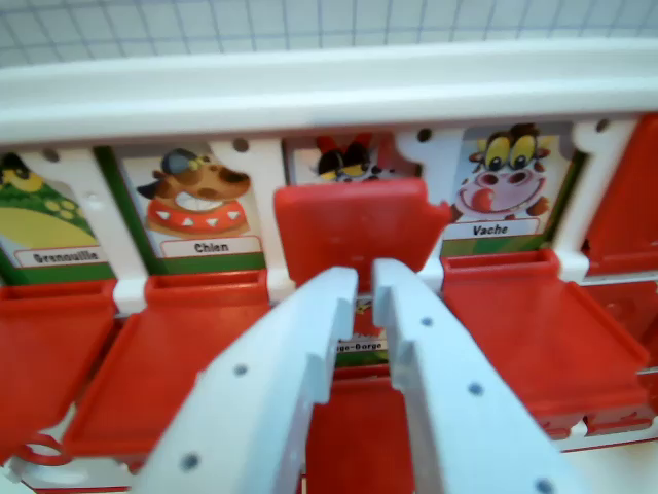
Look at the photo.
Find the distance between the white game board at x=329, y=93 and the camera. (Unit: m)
Looks like 0.054 m.
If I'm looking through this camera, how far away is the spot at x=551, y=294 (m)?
Around 0.072 m.
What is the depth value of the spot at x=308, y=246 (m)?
Roughly 0.070 m.
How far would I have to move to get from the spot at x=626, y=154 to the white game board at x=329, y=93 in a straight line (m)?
Around 0.055 m.
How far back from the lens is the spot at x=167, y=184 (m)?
It's 0.069 m away.
